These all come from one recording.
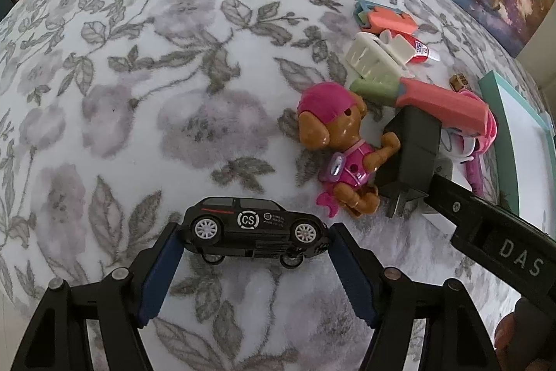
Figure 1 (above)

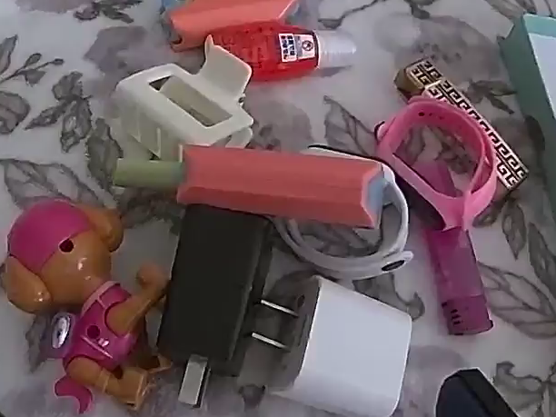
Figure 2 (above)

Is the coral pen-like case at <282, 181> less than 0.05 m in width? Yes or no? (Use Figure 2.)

Yes

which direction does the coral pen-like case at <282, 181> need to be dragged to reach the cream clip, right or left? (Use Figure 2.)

Left

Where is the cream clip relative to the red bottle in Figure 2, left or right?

Left

